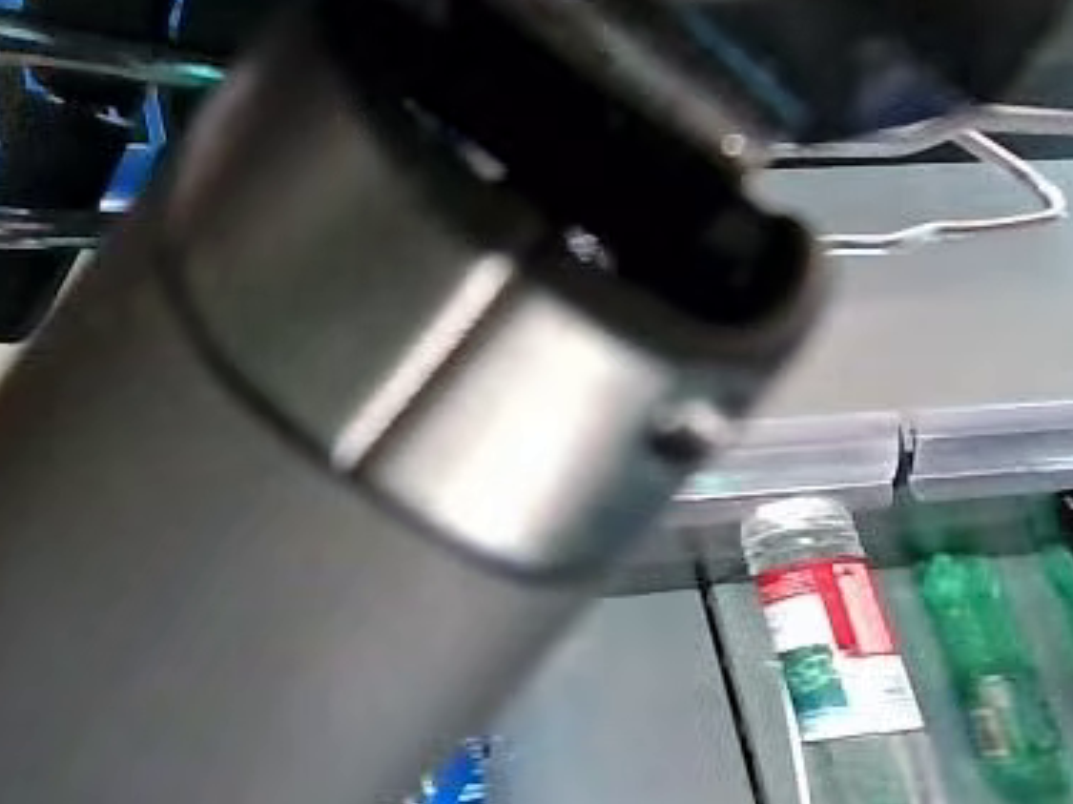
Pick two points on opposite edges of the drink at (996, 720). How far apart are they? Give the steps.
Physical span ~ 5.8 cm
Opposite edges: (967, 732), (1045, 703)
Span in pixels = sqrt((1045 - 967)**2 + (732 - 703)**2) = 83 px
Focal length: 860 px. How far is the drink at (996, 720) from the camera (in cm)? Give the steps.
Depth = focal length * physical span / span in pixels = 860 * 5.8 / 83 = 60.1 cm
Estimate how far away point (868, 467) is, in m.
0.457
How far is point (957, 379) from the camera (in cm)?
80.4
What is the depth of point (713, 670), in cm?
67.1
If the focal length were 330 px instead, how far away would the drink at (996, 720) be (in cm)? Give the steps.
Depth = focal length * physical span / span in pixels = 330 * 5.8 / 83 = 23.1 cm
